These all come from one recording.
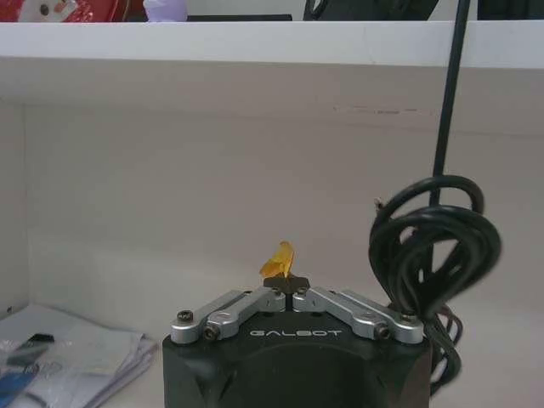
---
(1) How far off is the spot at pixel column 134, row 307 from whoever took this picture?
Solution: 529 millimeters
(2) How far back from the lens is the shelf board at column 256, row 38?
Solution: 177 millimeters
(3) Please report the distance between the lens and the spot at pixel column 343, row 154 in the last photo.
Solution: 422 millimeters
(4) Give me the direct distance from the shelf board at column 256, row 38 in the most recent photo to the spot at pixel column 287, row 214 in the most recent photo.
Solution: 292 millimeters
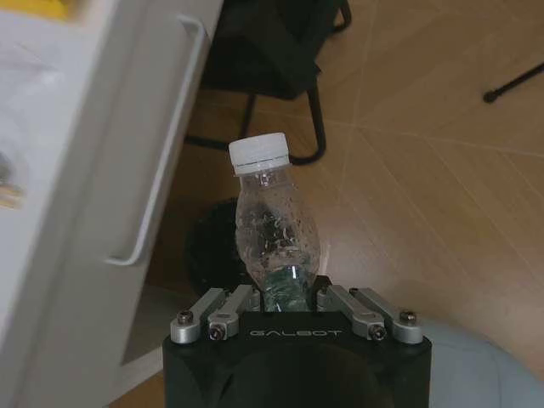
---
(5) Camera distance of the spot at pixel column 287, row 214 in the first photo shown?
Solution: 450 millimeters
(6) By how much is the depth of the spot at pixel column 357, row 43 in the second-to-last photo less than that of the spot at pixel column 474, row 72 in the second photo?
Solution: 912 millimeters
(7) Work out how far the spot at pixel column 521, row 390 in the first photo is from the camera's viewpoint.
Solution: 410 millimeters
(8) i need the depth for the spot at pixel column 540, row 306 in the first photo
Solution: 390 millimeters
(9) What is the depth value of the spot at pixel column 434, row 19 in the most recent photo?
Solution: 1143 millimeters
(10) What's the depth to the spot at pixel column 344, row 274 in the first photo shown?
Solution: 429 millimeters
